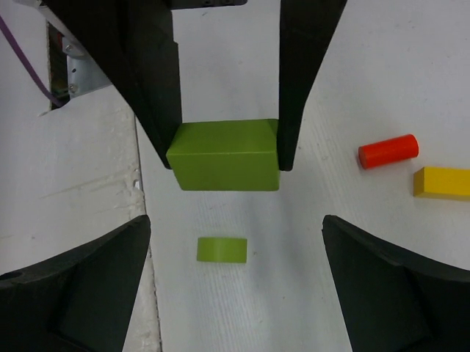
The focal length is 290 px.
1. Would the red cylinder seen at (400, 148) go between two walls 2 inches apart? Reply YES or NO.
YES
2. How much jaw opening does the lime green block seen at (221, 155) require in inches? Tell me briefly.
Looks like 1.4 inches.
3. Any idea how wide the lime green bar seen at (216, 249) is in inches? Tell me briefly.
I'd estimate 0.9 inches.
